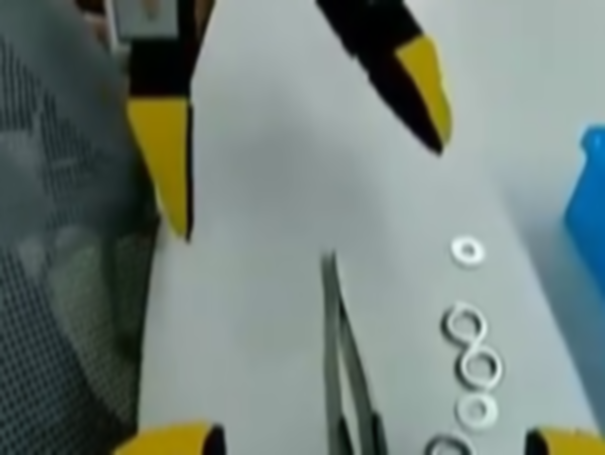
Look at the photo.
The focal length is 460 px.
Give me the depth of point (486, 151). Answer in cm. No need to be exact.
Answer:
25
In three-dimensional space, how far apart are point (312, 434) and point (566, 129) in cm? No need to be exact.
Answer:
25
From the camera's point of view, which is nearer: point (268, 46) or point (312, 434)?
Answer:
point (312, 434)
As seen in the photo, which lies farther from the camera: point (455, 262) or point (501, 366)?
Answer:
point (455, 262)
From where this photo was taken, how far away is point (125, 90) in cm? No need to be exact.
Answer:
25
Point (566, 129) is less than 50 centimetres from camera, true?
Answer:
Yep
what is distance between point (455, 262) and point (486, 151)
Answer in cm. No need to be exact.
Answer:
9
